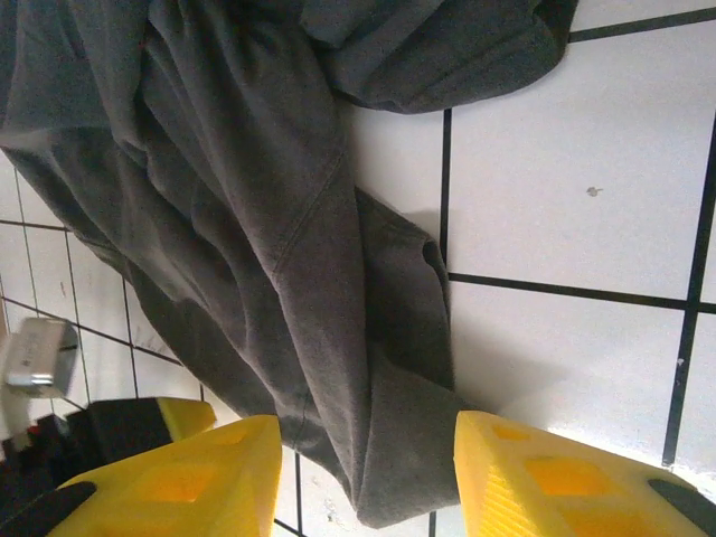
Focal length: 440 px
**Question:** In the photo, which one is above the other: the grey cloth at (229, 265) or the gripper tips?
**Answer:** the grey cloth at (229, 265)

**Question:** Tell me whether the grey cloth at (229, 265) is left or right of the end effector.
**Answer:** left

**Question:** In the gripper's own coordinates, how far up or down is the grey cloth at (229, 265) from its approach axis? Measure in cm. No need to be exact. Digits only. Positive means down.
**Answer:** 4

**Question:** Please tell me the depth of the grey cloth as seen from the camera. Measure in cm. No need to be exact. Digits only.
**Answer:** 25

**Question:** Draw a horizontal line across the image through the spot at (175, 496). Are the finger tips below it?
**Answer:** no

